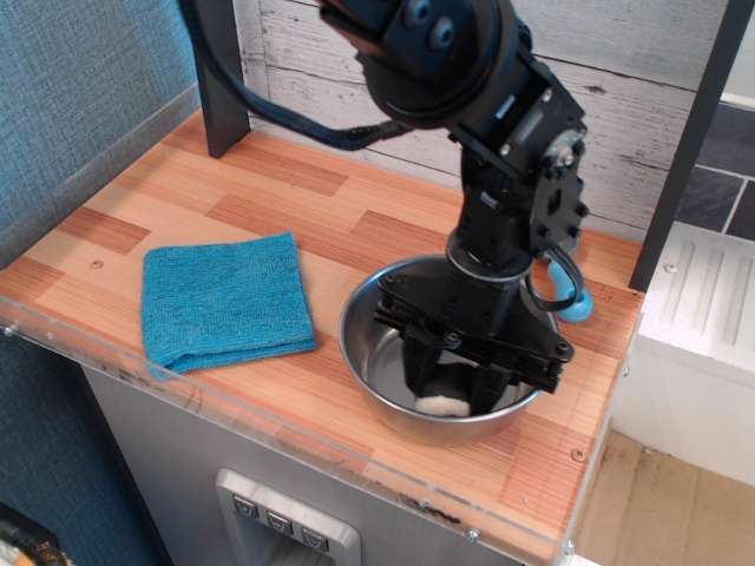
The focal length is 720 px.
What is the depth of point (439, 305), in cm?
36.0
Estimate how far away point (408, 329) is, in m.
0.367
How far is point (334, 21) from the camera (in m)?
0.186
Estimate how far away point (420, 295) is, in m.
0.364
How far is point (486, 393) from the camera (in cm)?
37.0
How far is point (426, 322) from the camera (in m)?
0.369
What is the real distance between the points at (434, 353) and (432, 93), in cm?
21.2
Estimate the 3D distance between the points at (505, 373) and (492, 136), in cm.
14.5
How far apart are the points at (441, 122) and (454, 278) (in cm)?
13.2
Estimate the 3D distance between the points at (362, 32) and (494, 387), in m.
0.226
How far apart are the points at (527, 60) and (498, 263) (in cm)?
10.0
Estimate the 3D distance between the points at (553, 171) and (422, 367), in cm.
14.6
